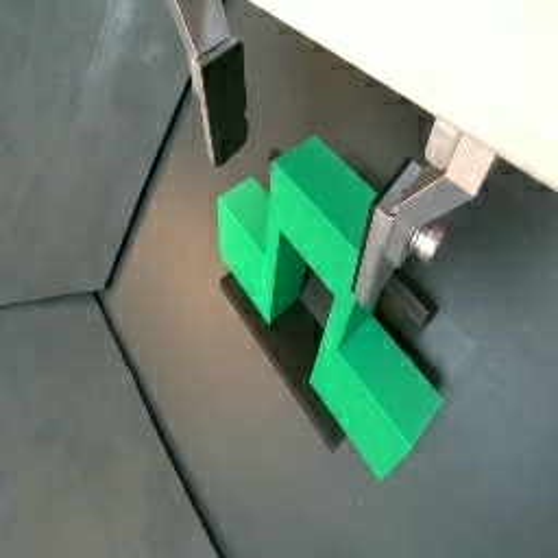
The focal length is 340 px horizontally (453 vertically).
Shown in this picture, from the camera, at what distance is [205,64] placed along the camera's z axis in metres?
0.136

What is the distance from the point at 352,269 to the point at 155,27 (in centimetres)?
26.9

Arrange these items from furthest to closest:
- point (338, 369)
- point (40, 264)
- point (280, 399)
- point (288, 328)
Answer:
point (40, 264) > point (280, 399) > point (288, 328) > point (338, 369)

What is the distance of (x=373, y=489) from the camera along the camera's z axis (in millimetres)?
230

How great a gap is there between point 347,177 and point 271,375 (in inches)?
5.85

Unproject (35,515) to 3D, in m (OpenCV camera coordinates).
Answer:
(-0.208, 0.156, 0.296)

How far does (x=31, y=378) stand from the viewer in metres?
0.351

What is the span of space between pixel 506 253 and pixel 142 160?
12.35 inches

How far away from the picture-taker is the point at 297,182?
0.161 m

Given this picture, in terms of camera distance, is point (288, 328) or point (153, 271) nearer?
point (288, 328)

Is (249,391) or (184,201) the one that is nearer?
(249,391)

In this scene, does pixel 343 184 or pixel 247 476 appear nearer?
pixel 343 184

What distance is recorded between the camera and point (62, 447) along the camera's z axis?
321 mm

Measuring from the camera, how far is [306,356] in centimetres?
23.3

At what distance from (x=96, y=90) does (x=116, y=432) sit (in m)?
0.247

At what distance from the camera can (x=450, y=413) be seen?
0.207 m

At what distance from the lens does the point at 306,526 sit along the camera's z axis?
255mm

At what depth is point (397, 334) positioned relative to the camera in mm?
218

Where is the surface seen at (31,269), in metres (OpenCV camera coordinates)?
(-0.266, -0.008, 0.372)

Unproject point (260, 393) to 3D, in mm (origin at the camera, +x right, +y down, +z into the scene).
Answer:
(-10, 71, 279)

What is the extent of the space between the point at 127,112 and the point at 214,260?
14.1 centimetres

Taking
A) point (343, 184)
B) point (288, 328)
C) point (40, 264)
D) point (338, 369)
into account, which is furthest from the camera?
point (40, 264)

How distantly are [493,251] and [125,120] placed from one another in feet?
1.049
